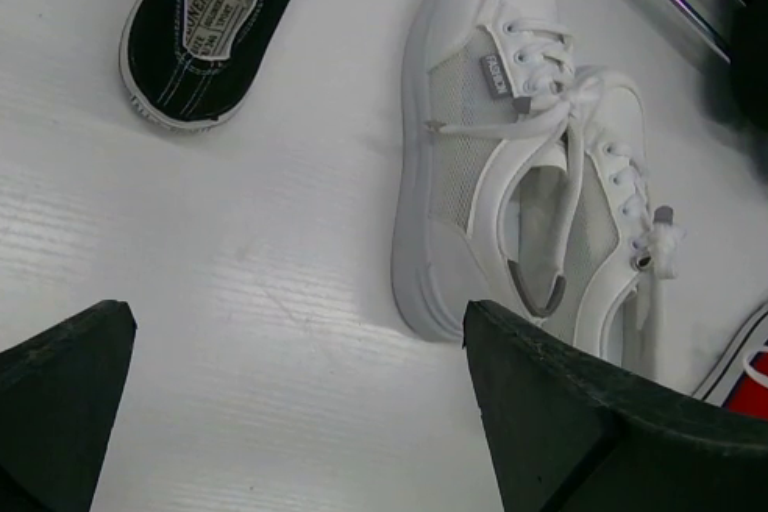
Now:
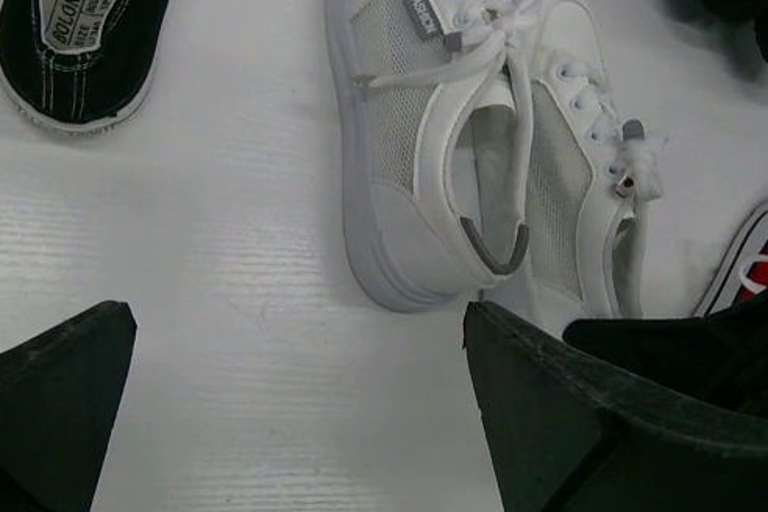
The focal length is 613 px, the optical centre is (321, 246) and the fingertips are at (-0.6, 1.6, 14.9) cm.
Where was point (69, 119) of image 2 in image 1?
[176, 115]
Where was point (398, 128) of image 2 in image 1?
[460, 173]
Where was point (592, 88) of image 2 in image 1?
[631, 169]
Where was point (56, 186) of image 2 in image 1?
[151, 173]
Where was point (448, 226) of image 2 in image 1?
[495, 266]
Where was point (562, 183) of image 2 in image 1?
[586, 246]
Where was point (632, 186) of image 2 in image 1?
[650, 263]
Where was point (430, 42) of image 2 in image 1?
[499, 102]
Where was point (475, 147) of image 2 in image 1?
[521, 201]
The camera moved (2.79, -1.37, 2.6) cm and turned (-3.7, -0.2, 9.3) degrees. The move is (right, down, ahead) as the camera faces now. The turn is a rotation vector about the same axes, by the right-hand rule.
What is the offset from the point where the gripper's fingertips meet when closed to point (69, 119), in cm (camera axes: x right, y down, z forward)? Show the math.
Match in image 1: (176, 115)
Lens distortion: small
With the camera's turn undone = (176, 115) rotated by (3.7, 0.2, -9.3) degrees = (153, 99)
Shift in x = 153 - 69 = 84 px
Pixels from centre = 153 - 321 = -168 px
Depth = (focal length * move right - pixels from centre * move ahead) / shift = (613 * 2.79 - (-168) * 2.6) / 84 = (1710.27 - (-436.8)) / 84 = 2147.07 / 84 = 25.6 cm
Right of the camera = (x - centre x) * depth / focal length = (69 - 321) * 25.6 / 613 = -10.5 cm
Down from the camera = (y - centre y) * depth / focal length = (119 - 246) * 25.6 / 613 = -5.3 cm
From the fingertips = (right, down, depth) - fingertips = (-10.5, -5.3, 25.6) - (-0.6, 1.6, 14.9) = (-9.9, -6.9, 10.7) cm
Between the fingers? no
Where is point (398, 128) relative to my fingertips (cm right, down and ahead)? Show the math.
Match in image 1: (460, 173)
Lens distortion: small
With the camera's turn undone = (460, 173) rotated by (3.7, 0.2, -9.3) degrees = (447, 111)
Shift in x = 447 - 398 = 49 px
Pixels from centre = 447 - 321 = 126 px
Depth = (focal length * move right - pixels from centre * move ahead) / shift = (613 * 2.79 - 126 * 2.6) / 49 = (1710.27 - 327.6) / 49 = 1382.67 / 49 = 28.2 cm
Right of the camera = (x - centre x) * depth / focal length = (398 - 321) * 28.2 / 613 = 3.5 cm
Down from the camera = (y - centre y) * depth / focal length = (128 - 246) * 28.2 / 613 = -5.4 cm
From the fingertips = (right, down, depth) - fingertips = (3.5, -5.4, 28.2) - (-0.6, 1.6, 14.9) = (4.1, -7.0, 13.3) cm
Between the fingers? no
